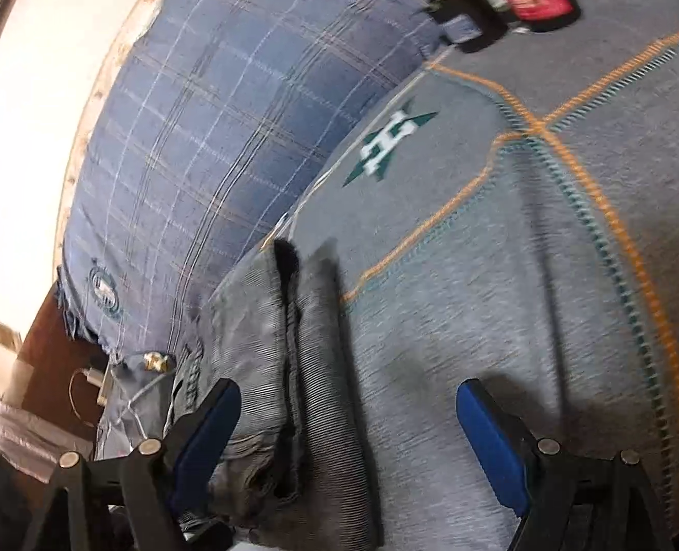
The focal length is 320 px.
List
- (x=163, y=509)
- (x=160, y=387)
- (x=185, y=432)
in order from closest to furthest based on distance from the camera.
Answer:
(x=163, y=509) → (x=185, y=432) → (x=160, y=387)

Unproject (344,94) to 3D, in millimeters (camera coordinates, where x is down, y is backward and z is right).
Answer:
(-303, -466, 8)

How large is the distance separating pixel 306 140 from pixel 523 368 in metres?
0.507

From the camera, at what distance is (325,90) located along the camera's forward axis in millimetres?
461

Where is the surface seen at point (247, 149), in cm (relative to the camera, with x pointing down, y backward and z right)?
(-22.8, -51.9, -16.6)

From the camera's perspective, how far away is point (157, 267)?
0.635 meters

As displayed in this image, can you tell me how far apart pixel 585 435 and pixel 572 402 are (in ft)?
0.047

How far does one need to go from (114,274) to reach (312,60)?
649 millimetres

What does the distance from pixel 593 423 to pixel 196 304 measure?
75.9 centimetres

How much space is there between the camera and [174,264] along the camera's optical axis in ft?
2.093

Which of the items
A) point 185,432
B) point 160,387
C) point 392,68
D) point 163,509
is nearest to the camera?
point 163,509

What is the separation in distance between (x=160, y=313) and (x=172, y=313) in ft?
0.110

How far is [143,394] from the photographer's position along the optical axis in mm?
623

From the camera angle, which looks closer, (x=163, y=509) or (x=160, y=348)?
(x=163, y=509)

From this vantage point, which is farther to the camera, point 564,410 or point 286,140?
point 286,140

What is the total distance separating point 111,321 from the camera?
2.314 ft

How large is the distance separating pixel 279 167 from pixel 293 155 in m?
0.035

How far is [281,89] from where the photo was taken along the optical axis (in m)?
0.462

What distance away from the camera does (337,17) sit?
0.388 metres

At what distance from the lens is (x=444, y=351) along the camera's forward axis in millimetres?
144

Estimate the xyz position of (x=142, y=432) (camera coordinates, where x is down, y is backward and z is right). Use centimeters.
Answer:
(35.3, -55.0, -45.3)

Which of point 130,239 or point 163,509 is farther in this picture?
point 130,239

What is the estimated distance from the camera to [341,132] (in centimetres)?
50.6
